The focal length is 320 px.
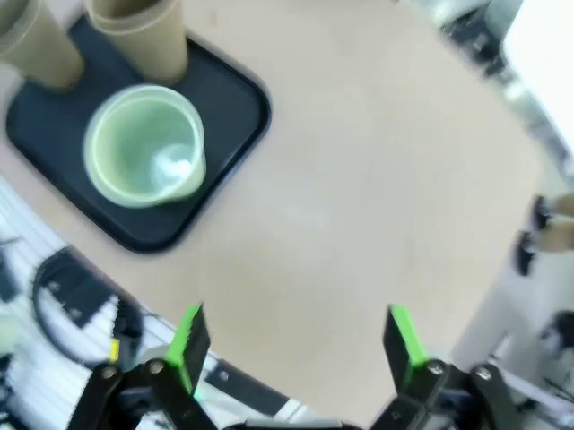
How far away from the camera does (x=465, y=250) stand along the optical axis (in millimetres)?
450

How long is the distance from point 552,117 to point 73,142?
851mm

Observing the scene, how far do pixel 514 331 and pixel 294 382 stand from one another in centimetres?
186.3

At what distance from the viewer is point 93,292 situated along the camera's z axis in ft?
1.57

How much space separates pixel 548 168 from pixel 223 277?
1.95m

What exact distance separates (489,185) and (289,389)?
0.43 meters

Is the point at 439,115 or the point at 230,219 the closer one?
the point at 230,219

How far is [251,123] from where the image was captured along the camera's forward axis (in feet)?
1.25

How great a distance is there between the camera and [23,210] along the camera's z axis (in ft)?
1.50

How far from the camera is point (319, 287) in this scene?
0.41 metres

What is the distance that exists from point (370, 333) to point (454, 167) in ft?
0.90

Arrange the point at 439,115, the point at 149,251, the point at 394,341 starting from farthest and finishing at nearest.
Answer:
the point at 439,115 → the point at 149,251 → the point at 394,341

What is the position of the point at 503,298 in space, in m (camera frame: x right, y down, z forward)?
(1.225, 0.402, 1.541)

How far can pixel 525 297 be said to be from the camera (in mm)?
1584

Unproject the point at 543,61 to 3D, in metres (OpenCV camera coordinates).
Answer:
(0.567, -0.370, 0.488)

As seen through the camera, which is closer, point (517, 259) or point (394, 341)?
point (394, 341)

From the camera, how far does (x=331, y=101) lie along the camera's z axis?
1.319 feet

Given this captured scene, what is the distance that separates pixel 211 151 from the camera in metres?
0.38

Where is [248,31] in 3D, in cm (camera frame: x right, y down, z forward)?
(-5.3, -26.3, 37.9)

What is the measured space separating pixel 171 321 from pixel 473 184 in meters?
0.47

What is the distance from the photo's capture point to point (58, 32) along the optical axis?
24.7cm

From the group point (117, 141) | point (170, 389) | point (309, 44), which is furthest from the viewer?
point (309, 44)

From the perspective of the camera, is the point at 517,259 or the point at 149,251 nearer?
the point at 149,251
